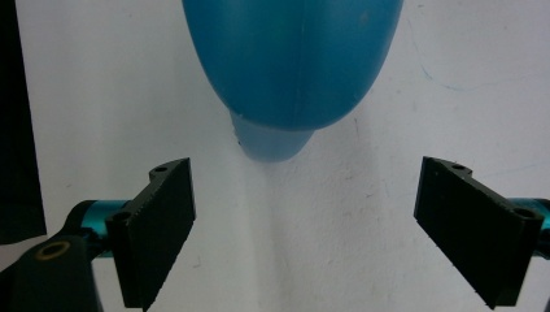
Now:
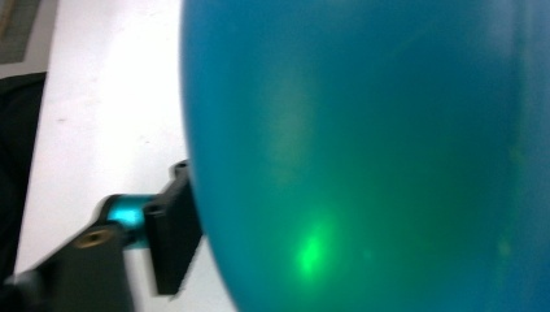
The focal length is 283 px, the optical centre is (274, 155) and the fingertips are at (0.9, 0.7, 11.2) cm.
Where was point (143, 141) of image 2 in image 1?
[125, 14]
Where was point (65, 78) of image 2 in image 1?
out of view
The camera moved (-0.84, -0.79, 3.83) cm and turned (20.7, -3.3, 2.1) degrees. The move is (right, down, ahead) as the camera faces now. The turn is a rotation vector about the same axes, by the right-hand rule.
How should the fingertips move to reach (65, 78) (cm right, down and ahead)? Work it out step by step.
Same point in image 1: out of view, so can't triangulate
Estimated depth ≈ 23.4 cm
Right of the camera ≈ -17.5 cm
Down from the camera ≈ -6.4 cm
Offset = (right, down, depth) - fingertips = (-17.5, -6.4, 23.4) - (0.9, 0.7, 11.2) = (-18.4, -7.1, 12.2) cm
Between the fingers? no
